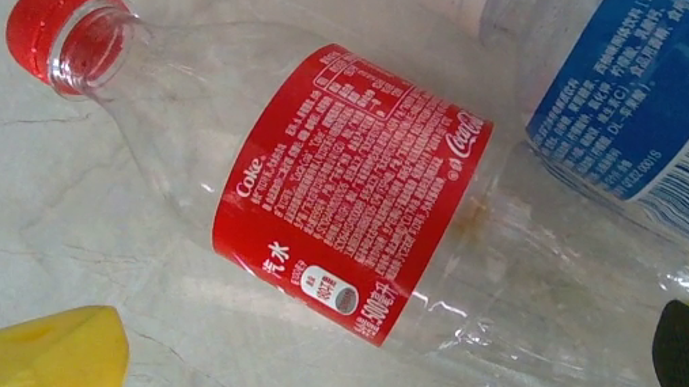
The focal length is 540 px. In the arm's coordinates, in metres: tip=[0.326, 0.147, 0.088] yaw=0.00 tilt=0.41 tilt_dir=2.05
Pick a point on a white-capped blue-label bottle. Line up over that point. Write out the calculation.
White-capped blue-label bottle: at (662, 87)
Where the gripper would land: (405, 295)
Error right in the picture: about 0.047 m
Error up in the picture: about 0.042 m
Picture right, in the arm's axes = (cos(yaw), sin(yaw)) = (cos(0.00), sin(0.00)) = (1.000, 0.000)
Picture up, in the arm's axes = (-sin(yaw), cos(yaw)) = (0.000, 1.000)
Move = error right * picture right + error up * picture up = 0.047 * (1.000, 0.000) + 0.042 * (0.000, 1.000) = (0.047, 0.042) m
Target = tip + move = (0.326, 0.147) + (0.047, 0.042) = (0.373, 0.189) m
Distance to move = sqrt(0.047^2 + 0.042^2) = 0.063 m
Lined up before the move (within 0.02 m)? 0.063 >= 0.02, so no
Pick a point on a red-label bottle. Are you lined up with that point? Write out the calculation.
Red-label bottle: at (348, 197)
Where the gripper would land: (405, 295)
Error right in the picture: about -0.011 m
Error up in the picture: about 0.020 m
Picture right, in the arm's axes = (cos(yaw), sin(yaw)) = (cos(0.00), sin(0.00)) = (1.000, 0.000)
Picture up, in the arm's axes = (-sin(yaw), cos(yaw)) = (0.000, 1.000)
Move = error right * picture right + error up * picture up = -0.011 * (1.000, 0.000) + 0.020 * (0.000, 1.000) = (-0.011, 0.020) m
Target = tip + move = (0.326, 0.147) + (-0.011, 0.020) = (0.315, 0.167) m
Distance to move = sqrt((-0.011)^2 + 0.020^2) = 0.023 m
Lined up (within 0.02 m)? 0.023 >= 0.02, so no
